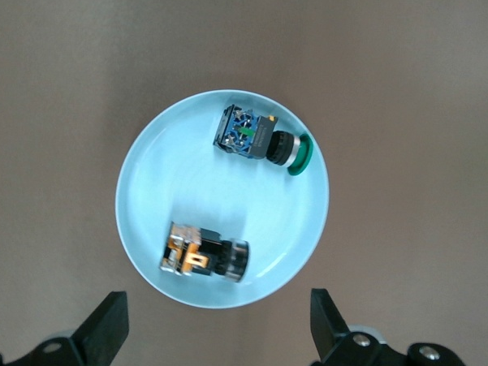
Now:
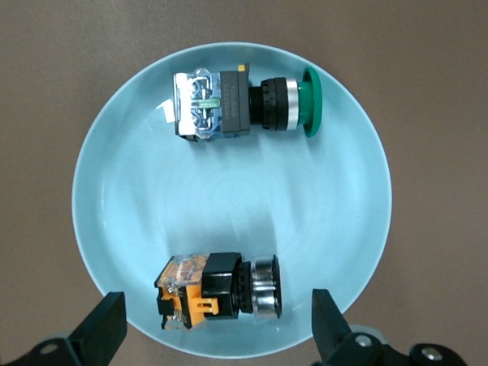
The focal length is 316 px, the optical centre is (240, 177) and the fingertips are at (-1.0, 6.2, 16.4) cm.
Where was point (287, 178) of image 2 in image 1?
[264, 195]
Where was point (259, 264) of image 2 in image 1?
[238, 245]
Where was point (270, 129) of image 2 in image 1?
[272, 161]
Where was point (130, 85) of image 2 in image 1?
[196, 97]
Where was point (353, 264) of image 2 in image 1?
[285, 263]
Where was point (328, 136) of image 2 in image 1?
[298, 179]
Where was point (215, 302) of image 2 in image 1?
[205, 260]
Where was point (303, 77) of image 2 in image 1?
[299, 137]
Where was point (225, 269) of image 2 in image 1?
[216, 240]
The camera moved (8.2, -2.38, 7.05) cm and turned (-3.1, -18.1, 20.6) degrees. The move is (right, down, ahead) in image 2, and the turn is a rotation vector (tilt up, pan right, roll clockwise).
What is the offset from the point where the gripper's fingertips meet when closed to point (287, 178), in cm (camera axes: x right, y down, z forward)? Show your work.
Match in image 1: (264, 195)
Lens distortion: small
With the camera's turn undone = (264, 195) rotated by (3.1, 18.1, -20.6) degrees = (370, 150)
Shift in x = 370 - 287 = 83 px
Pixels from centre = 370 - 240 = 130 px
Depth = (focal length × move right - pixels from centre × move ahead) / shift = (316 × 8.2 - 130 × 7.05) / 83 = (2591.2 - 916.5) / 83 = 1674.7 / 83 = 20.2 cm
Right of the camera = (x - centre x) × depth / focal length = (287 - 240) × 20.2 / 316 = 3.0 cm
Down from the camera = (y - centre y) × depth / focal length = (178 - 177) × 20.2 / 316 = 0.1 cm
From the fingertips = (right, down, depth) - fingertips = (3.0, 0.1, 20.2) - (-1.0, 6.2, 16.4) = (4.0, -6.1, 3.8) cm
Between the fingers? no
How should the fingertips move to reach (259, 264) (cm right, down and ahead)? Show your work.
Match in image 1: (238, 245)
Lens distortion: small
With the camera's turn undone = (238, 245) rotated by (3.1, 18.1, -20.6) degrees = (361, 209)
Shift in x = 361 - 259 = 102 px
Pixels from centre = 361 - 240 = 121 px
Depth = (focal length × move right - pixels from centre × move ahead) / shift = (316 × 8.2 - 121 × 7.05) / 102 = (2591.2 - 853.05) / 102 = 1738.15 / 102 = 17.0 cm
Right of the camera = (x - centre x) × depth / focal length = (259 - 240) × 17.0 / 316 = 1.0 cm
Down from the camera = (y - centre y) × depth / focal length = (264 - 177) × 17.0 / 316 = 4.7 cm
From the fingertips = (right, down, depth) - fingertips = (1.0, 4.7, 17.0) - (-1.0, 6.2, 16.4) = (2.0, -1.5, 0.6) cm
Between the fingers? maybe
